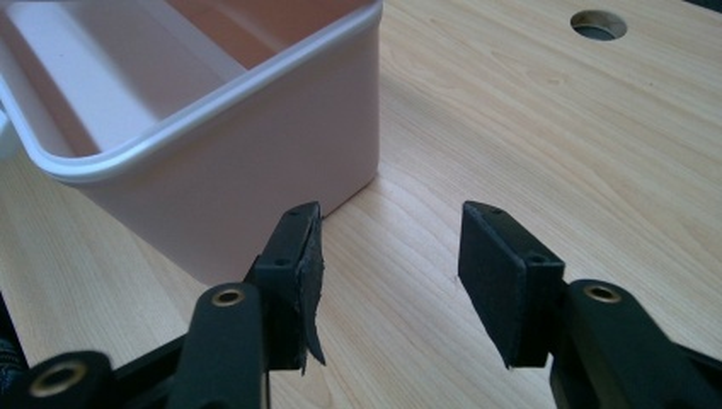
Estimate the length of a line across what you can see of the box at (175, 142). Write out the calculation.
True size ≈ 16.8 cm
Edges: (22, 142), (377, 142)
Apparent size = 377 − 22 = 355 px
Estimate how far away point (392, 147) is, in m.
0.287
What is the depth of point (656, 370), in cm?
5.1
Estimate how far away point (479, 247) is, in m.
0.091
